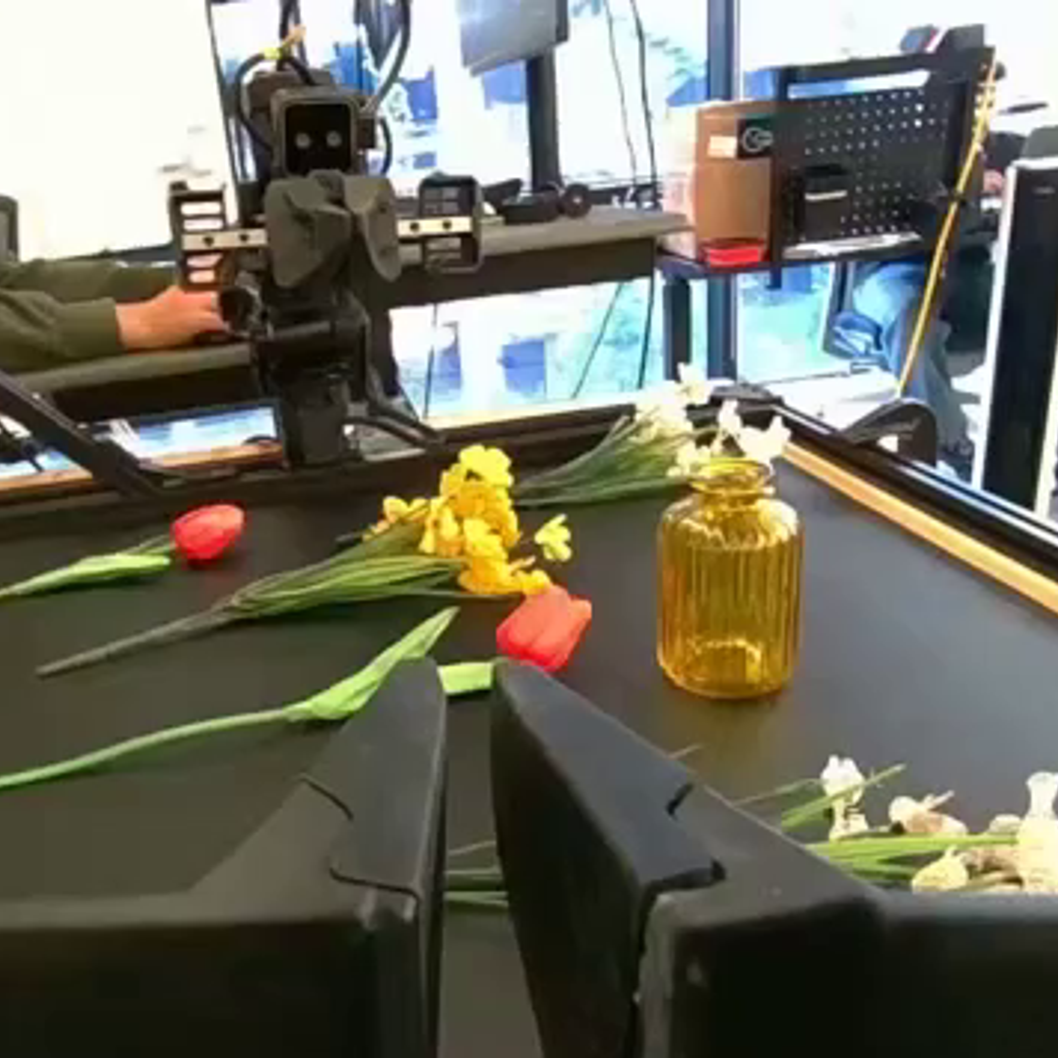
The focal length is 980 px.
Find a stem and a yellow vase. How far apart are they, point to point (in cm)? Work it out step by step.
Stem: at (194, 729), depth ≈ 44.3 cm
Yellow vase: at (729, 524), depth ≈ 40.6 cm
Difference in the image plane ≈ 24.9 cm
Depth difference = 44.3 − 40.6 = 3.7 cm
Straight-line distance = √(difference in the image plane² + depth difference²) = √(24.9² + 3.7²) = 25.2 cm
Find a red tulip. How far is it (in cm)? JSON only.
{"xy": [209, 530], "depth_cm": 64.4}
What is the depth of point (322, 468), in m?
0.75
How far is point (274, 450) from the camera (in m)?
0.79
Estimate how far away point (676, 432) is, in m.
0.69
